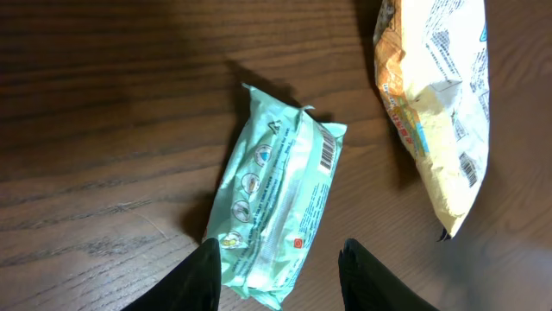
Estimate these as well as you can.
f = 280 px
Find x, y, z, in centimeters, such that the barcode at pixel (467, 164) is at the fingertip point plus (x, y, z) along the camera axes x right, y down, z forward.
[14.7, -2.7, 11.9]

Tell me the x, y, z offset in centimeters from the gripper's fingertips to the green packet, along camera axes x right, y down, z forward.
[-0.3, -1.1, 5.8]

